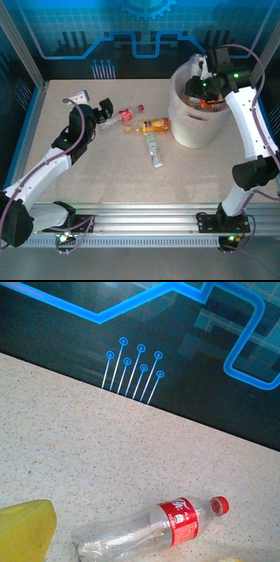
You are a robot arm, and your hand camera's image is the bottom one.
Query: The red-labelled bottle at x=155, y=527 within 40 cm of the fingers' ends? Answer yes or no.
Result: Yes
